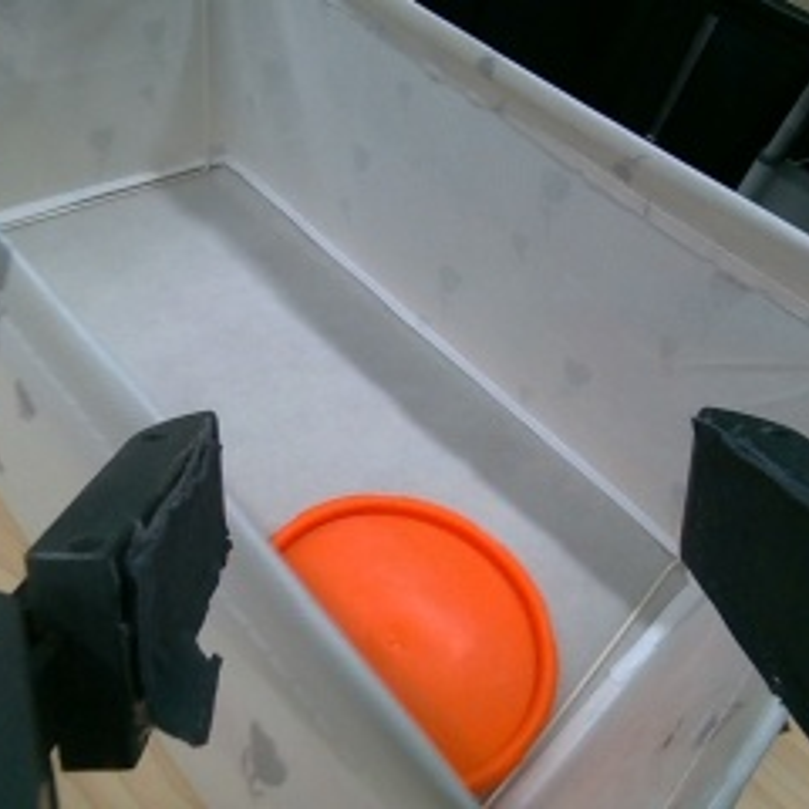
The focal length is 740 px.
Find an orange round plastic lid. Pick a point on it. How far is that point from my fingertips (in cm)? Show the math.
Where the fingertips would meet: at (451, 446), depth ≈ 11.2 cm
Orange round plastic lid: at (423, 625), depth ≈ 35.5 cm
Forward = object depth - fingertip depth = 35.5 - 11.2 = 24.3 cm
Right of the fingertips ≈ 0.6 cm
Down from the fingertips ≈ 10.1 cm
Straight-line distance = √(forward² + right² + down²) = √(24.3² + 0.6² + 10.1²) = 26.3 cm
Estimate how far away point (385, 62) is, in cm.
42.7
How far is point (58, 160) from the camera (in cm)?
48.2
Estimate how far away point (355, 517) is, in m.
0.385
